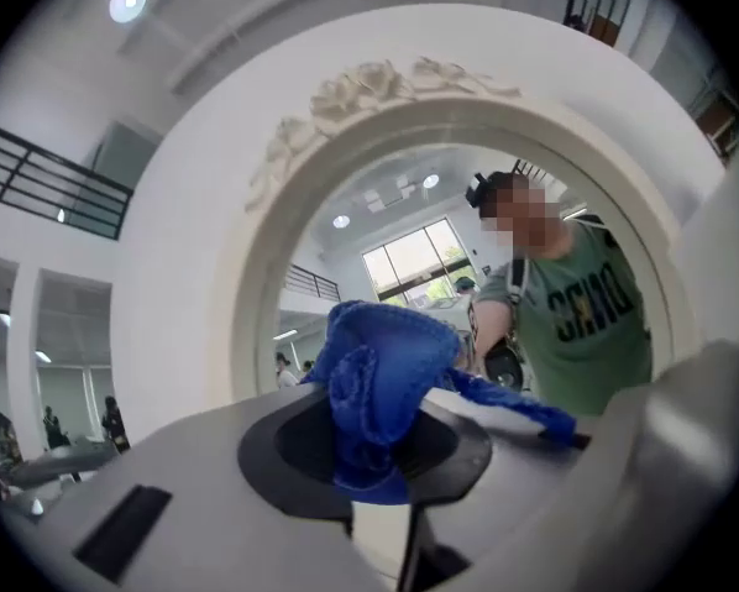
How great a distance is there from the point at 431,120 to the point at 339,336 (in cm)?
21.4

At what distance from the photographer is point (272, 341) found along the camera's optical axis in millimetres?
186

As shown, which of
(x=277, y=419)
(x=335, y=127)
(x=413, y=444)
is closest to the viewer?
(x=277, y=419)

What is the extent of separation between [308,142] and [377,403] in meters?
0.213

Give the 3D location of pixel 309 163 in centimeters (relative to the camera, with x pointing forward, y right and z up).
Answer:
(14.8, -5.6, 12.5)

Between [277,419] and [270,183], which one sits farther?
[270,183]

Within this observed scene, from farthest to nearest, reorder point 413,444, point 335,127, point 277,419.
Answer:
point 335,127 → point 413,444 → point 277,419

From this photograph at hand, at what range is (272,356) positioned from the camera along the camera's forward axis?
0.608ft

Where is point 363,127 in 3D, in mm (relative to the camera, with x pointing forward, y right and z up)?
(139, -3, 159)

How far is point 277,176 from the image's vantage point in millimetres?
146

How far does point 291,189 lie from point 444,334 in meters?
0.176

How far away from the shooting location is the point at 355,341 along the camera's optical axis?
97 millimetres

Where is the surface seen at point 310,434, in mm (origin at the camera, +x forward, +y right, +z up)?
(73, -26, -65)

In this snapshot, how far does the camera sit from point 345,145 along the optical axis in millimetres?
148

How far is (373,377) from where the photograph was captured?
8.6 centimetres

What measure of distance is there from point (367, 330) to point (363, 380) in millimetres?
25

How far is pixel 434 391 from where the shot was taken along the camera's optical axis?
8.6 cm

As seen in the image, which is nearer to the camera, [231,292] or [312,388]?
[312,388]

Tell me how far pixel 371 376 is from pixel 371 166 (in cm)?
20.9

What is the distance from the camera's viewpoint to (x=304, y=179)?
155mm

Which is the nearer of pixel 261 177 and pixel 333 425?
pixel 333 425

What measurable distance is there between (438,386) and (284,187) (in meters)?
0.197

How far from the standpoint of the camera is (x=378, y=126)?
0.141 metres
